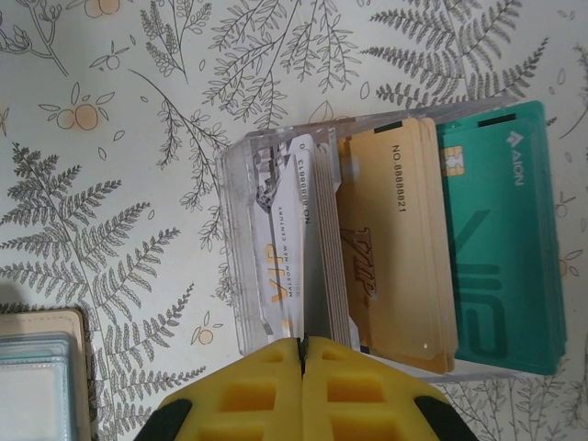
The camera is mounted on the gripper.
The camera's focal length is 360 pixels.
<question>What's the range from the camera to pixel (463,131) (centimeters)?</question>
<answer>About 13.2 cm.</answer>
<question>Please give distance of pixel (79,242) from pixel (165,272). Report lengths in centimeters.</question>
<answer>Roughly 4.5 cm in a straight line.</answer>
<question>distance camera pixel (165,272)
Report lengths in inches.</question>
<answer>I'd estimate 7.1 in.</answer>
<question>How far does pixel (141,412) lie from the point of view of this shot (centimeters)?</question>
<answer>About 18.2 cm from the camera.</answer>
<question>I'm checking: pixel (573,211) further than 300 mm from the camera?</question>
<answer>no</answer>
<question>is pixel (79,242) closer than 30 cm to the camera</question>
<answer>yes</answer>
